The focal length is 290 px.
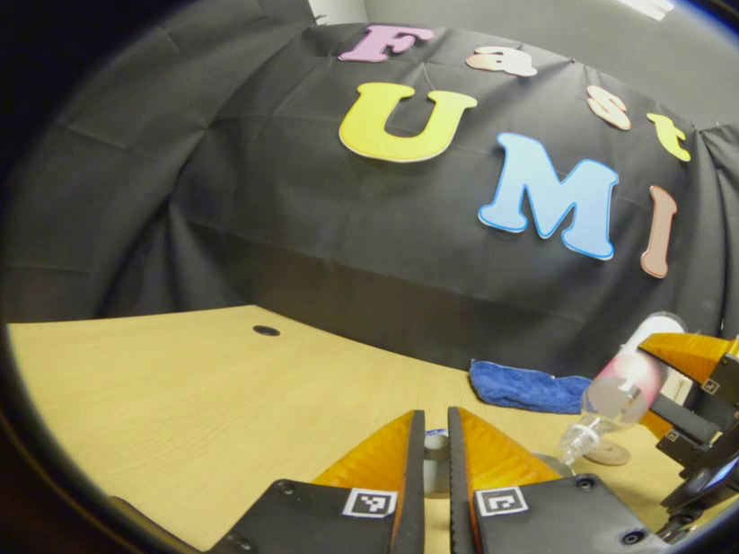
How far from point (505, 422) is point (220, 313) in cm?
63.4

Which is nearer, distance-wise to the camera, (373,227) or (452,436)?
(452,436)

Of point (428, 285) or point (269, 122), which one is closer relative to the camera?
point (428, 285)

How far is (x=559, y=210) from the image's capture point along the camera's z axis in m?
0.613

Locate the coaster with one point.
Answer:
[609,452]

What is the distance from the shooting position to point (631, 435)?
268mm

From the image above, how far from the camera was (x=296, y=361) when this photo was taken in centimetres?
46.1

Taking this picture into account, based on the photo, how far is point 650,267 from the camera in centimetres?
53.5

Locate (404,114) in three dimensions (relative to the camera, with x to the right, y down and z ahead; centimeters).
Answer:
(7.5, -54.6, 72.1)

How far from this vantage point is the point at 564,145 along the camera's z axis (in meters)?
0.630

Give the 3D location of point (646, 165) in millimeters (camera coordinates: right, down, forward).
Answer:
(898, -467, 554)

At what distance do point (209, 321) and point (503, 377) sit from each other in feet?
2.051

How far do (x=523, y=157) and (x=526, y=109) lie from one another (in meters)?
0.246

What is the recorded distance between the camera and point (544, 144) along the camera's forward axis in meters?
0.642

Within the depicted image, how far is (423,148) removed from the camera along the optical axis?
68.8 centimetres

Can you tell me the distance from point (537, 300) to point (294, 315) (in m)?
0.613

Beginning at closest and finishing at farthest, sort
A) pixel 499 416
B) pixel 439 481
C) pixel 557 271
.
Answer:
1. pixel 439 481
2. pixel 499 416
3. pixel 557 271

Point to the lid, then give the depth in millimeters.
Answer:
[436,445], 102 millimeters

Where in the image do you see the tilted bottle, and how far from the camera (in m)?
(615, 391), 0.133 m

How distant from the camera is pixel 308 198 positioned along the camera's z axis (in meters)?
0.722

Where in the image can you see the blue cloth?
(525, 385)
